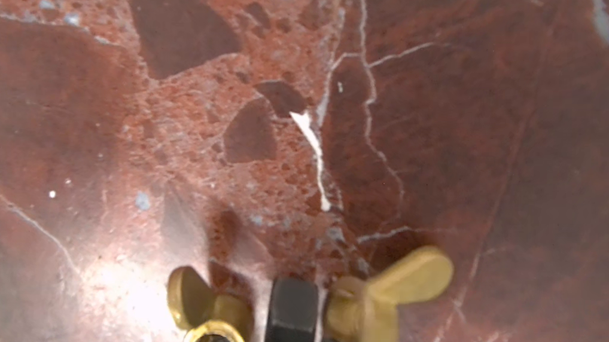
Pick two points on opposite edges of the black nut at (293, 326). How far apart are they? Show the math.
Actual span ≈ 1.2 cm
Opposite edges: (267, 323), (316, 330)
Apparent span = sqrt((316 - 267)^2 + (330 - 323)^2) = 49 px
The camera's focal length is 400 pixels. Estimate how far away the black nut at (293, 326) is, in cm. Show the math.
Depth = focal length * actual span / apparent span = 400 * 1.2 / 49 = 9.8 cm
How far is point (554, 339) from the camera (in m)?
0.112
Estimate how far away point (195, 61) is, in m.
0.109
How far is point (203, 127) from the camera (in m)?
0.111
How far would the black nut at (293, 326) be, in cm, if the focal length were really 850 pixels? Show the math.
Depth = focal length * actual span / apparent span = 850 * 1.2 / 49 = 20.8 cm
